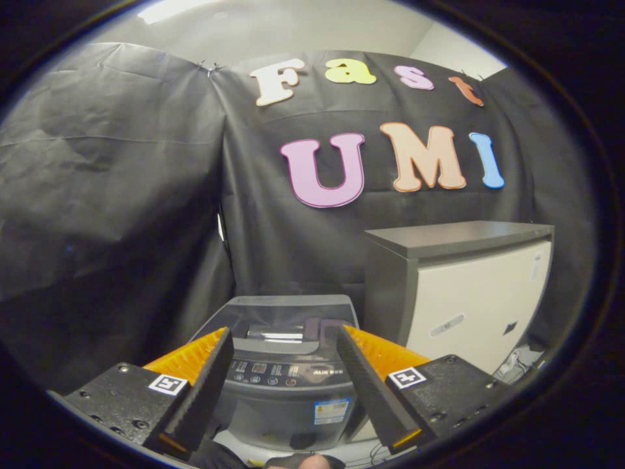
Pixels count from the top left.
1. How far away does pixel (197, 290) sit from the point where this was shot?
roughly 0.536 meters
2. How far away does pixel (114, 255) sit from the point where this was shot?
roughly 0.281 meters
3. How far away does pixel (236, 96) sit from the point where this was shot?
roughly 0.608 meters
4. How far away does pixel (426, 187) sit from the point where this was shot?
roughly 0.611 meters
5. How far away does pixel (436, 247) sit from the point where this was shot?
roughly 0.282 meters
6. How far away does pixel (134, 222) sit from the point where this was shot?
roughly 0.334 meters
